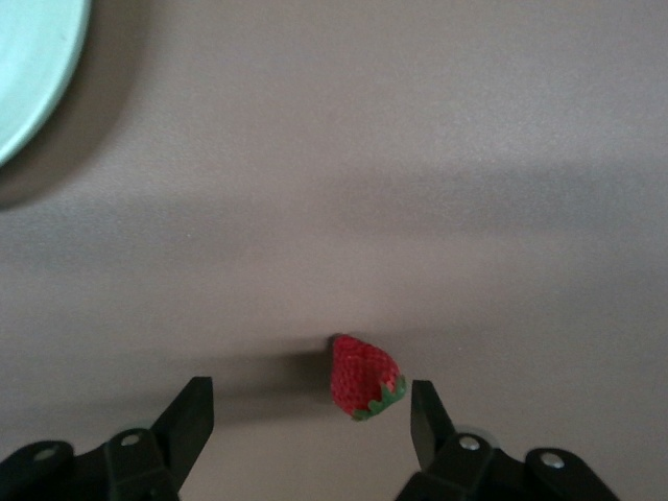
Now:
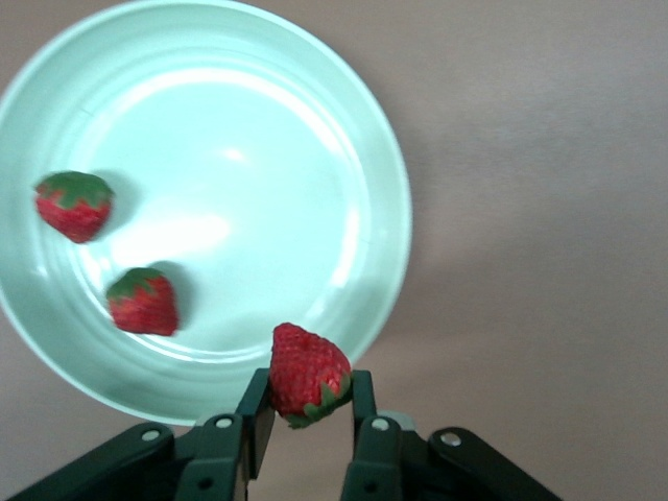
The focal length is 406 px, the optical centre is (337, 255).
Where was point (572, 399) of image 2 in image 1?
[310, 318]
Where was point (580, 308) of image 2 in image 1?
[340, 205]
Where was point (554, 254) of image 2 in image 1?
[319, 126]
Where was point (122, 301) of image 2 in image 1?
out of view
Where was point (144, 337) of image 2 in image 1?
out of view
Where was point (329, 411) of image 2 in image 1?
moved
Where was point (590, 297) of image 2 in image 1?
[354, 195]
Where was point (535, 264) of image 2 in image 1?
[292, 133]
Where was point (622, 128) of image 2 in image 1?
out of view
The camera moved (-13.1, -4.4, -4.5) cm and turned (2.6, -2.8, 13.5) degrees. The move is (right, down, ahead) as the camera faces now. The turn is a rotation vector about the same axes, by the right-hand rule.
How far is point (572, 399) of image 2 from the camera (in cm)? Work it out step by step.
Same point in image 1: (310, 318)
Lens distortion: small
Corrected for the turn = (310, 318) rotated by (-2.6, 2.8, -13.5) degrees = (347, 339)
Disparity in x = 347 - 572 = -225 px
Pixels from centre = 347 - 337 = 10 px
Depth = (focal length · move right - pixels from centre · move ahead) / disparity = (406 · (-13.1) - 10 · (-4.5)) / (-225) = (-5318.6 - (-45)) / (-225) = -5273.6 / (-225) = 23.4 cm
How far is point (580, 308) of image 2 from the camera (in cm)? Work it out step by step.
Same point in image 1: (340, 205)
Lens distortion: small
Corrected for the turn = (340, 205) rotated by (-2.6, 2.8, -13.5) degrees = (350, 222)
Disparity in x = 350 - 580 = -230 px
Pixels from centre = 350 - 337 = 13 px
Depth = (focal length · move right - pixels from centre · move ahead) / disparity = (406 · (-13.1) - 13 · (-4.5)) / (-230) = (-5318.6 - (-58.5)) / (-230) = -5260.1 / (-230) = 22.9 cm
